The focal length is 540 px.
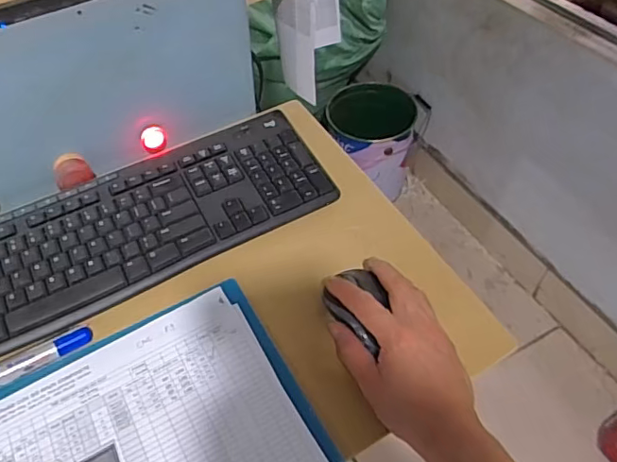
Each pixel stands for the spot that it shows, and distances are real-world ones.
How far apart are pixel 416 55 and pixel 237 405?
5.173ft

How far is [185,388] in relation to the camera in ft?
1.573

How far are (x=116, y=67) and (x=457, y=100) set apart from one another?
1395 mm

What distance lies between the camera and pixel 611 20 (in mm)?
1344

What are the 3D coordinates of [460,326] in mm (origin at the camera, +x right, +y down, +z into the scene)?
(148, 92, 579)

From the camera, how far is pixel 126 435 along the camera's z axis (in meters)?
0.452

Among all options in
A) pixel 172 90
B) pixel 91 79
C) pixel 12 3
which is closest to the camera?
pixel 12 3

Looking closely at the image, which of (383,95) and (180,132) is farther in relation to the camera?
(383,95)

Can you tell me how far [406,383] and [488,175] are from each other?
1.460 metres

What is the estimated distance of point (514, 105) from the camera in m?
1.551

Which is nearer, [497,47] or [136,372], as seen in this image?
[136,372]

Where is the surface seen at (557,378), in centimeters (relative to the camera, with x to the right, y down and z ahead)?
(66.4, 38.9, 161.9)

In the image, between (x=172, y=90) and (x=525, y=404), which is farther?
(x=525, y=404)

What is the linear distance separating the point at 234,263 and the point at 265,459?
18.2cm

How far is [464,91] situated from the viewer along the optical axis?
1700 mm

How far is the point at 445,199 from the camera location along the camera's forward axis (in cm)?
201.6

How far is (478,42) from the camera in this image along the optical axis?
1.553 meters

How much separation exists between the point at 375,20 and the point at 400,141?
395mm

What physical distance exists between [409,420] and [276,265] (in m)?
0.188

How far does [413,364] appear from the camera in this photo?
1.468 feet

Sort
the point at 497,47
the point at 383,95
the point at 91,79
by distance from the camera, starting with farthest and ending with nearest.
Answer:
the point at 383,95 > the point at 497,47 > the point at 91,79

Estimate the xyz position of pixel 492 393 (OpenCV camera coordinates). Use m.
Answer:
(0.471, 0.415, 1.543)

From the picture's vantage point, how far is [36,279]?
1.659 ft
